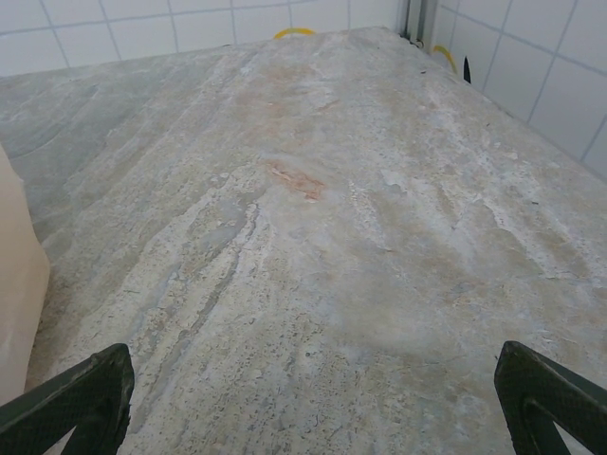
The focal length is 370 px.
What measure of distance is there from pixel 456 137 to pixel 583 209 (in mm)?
95

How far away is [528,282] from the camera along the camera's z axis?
173 mm

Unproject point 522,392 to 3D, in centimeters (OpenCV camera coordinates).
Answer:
(4.9, 3.7, 8.3)

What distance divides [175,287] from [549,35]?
37.0cm

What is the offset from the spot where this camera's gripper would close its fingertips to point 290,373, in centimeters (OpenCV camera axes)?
(-0.9, 2.4, 5.3)

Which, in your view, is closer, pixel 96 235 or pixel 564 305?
pixel 564 305

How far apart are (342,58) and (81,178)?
0.283 m

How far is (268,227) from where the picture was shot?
211 mm

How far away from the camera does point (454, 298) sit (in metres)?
0.170

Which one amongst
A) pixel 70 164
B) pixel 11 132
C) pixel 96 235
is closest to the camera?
pixel 96 235

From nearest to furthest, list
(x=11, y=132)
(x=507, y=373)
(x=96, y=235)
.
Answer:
(x=507, y=373) → (x=96, y=235) → (x=11, y=132)

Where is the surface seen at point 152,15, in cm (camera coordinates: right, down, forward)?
(-18.4, -25.3, 43.7)

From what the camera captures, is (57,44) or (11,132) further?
(57,44)

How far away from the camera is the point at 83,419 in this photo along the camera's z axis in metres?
0.076

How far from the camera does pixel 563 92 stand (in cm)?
31.7

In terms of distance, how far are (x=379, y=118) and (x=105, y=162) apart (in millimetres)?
211

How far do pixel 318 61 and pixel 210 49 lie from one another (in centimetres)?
14.3

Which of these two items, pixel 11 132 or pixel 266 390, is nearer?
pixel 266 390

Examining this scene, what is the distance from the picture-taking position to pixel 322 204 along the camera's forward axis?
8.79 inches

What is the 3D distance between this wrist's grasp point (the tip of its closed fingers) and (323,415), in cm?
5.4

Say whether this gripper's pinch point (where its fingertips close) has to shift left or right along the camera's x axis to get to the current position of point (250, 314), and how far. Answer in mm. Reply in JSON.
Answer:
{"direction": "left", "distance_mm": 28}

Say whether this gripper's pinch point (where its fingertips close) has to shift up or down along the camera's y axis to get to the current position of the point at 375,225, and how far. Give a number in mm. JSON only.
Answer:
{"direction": "up", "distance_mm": 36}

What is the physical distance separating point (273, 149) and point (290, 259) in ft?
0.357

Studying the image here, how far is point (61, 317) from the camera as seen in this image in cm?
17.3

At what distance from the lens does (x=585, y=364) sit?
14.4 cm

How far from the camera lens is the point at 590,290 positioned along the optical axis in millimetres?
169

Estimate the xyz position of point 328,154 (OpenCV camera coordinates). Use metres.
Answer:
(0.015, -0.052, 0.263)
